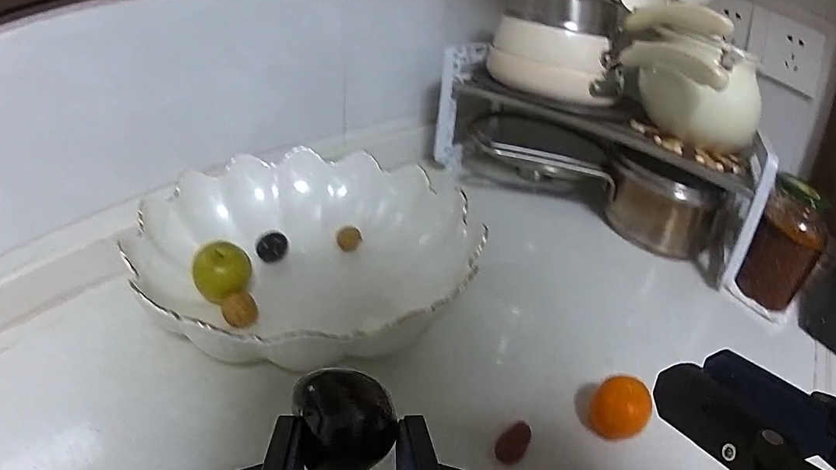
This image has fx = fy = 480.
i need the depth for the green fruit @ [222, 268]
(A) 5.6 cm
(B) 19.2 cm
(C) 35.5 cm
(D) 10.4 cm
(C)
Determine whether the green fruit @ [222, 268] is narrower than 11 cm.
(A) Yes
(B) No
(A)
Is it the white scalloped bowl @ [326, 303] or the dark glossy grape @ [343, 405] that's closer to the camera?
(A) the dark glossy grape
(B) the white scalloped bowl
(A)
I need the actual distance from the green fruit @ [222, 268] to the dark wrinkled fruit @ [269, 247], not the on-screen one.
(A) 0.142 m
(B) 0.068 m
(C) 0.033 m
(B)
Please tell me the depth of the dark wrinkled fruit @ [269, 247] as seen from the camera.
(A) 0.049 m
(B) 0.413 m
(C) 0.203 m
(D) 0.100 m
(B)
